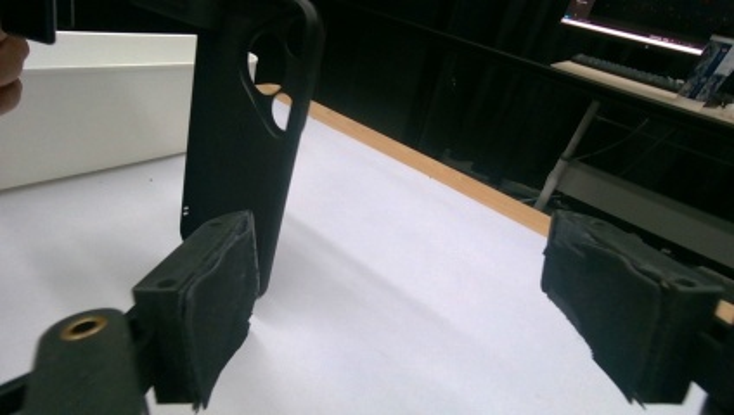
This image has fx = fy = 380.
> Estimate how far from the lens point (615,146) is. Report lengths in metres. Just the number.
1.66
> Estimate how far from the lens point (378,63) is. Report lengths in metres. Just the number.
1.58
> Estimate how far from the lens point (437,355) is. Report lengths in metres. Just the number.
0.25
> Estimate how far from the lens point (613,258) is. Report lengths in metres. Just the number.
0.07
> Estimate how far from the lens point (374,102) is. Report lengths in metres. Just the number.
1.68
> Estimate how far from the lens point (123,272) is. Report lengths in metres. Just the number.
0.25
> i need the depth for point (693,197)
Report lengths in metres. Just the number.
1.60
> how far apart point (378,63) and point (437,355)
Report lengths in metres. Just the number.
1.51
